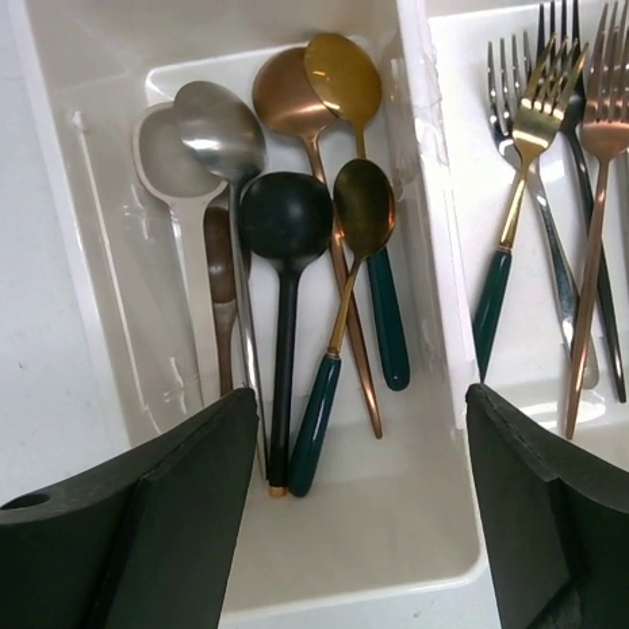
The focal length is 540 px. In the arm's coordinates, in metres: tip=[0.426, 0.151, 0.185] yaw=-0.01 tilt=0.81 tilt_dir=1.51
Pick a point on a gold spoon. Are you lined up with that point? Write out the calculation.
Gold spoon: pixel (364, 192)
Spot straight below the gripper: (358, 348)
Gap right in the image ≈ 0.004 m
Gap up in the image ≈ 0.077 m
Image right, in the arm's axes = (cos(yaw), sin(yaw)) = (cos(-0.01), sin(-0.01)) = (1.000, -0.010)
Image up, in the arm's axes = (-sin(yaw), cos(yaw)) = (0.010, 1.000)
Move = gap right × image right + gap up × image up = 0.004 × (1.000, -0.010) + 0.077 × (0.010, 1.000) = (0.005, 0.077) m
Goal = tip + move = (0.426, 0.151) + (0.005, 0.077) = (0.431, 0.228) m
Length of the move = √(0.005² + 0.077²) = 0.077 m
Lined up (within 0.02 m)? 0.077 ≥ 0.02, so no
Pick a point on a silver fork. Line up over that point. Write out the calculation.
Silver fork: pixel (502, 102)
Spot straight below the gripper: (358, 348)
Gap right in the image ≈ 0.079 m
Gap up in the image ≈ 0.130 m
Image right, in the arm's axes = (cos(yaw), sin(yaw)) = (cos(-0.01), sin(-0.01)) = (1.000, -0.010)
Image up, in the arm's axes = (-sin(yaw), cos(yaw)) = (0.010, 1.000)
Move = gap right × image right + gap up × image up = 0.079 × (1.000, -0.010) + 0.130 × (0.010, 1.000) = (0.080, 0.129) m
Goal = tip + move = (0.426, 0.151) + (0.080, 0.129) = (0.506, 0.280) m
Length of the move = √(0.080² + 0.129²) = 0.152 m
Lined up before moving (within 0.02 m)? 0.152 ≥ 0.02, so no
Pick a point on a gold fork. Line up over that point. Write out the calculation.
Gold fork: pixel (610, 125)
Spot straight below the gripper: (358, 348)
Gap right in the image ≈ 0.134 m
Gap up in the image ≈ 0.115 m
Image right, in the arm's axes = (cos(yaw), sin(yaw)) = (cos(-0.01), sin(-0.01)) = (1.000, -0.010)
Image up, in the arm's axes = (-sin(yaw), cos(yaw)) = (0.010, 1.000)
Move = gap right × image right + gap up × image up = 0.134 × (1.000, -0.010) + 0.115 × (0.010, 1.000) = (0.135, 0.114) m
Goal = tip + move = (0.426, 0.151) + (0.135, 0.114) = (0.561, 0.265) m
Length of the move = √(0.135² + 0.114²) = 0.177 m
Lined up before moving (within 0.02 m)? 0.177 ≥ 0.02, so no
